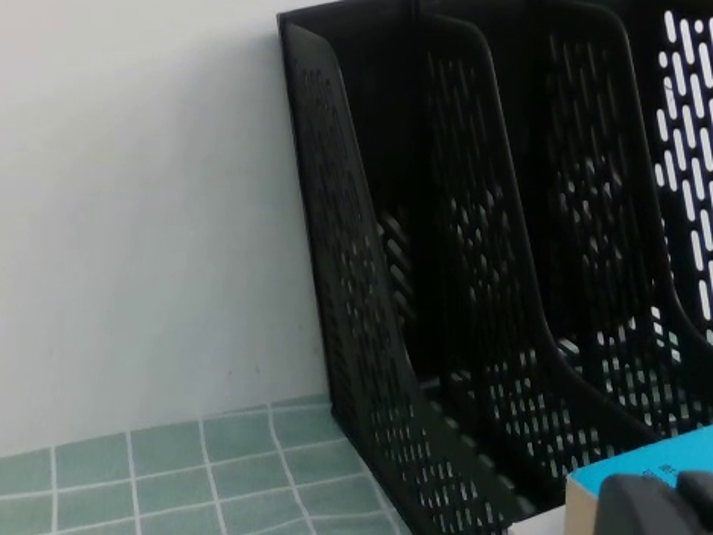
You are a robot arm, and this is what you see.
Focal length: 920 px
The camera sees point <674, 167> at a depth of 617 mm.
Seen from the camera, the book holder @ <507, 283> lies at a depth of 527 mm.
Relative to the camera, point <218, 484> sits at a depth of 575 mm.
Measured from the camera, the closer of point <537, 528> and point <297, 403> is point <537, 528>.
From where the picture was taken, point <283, 254> is about 609 mm away.
In this image, the depth of point <394, 327> is roughly 473 mm.
The book holder @ <507, 283> and point <283, 254> sit about 157 mm from each other.
In the real scene, point <394, 327> and point <297, 403> are separated by 201 mm, point to point.
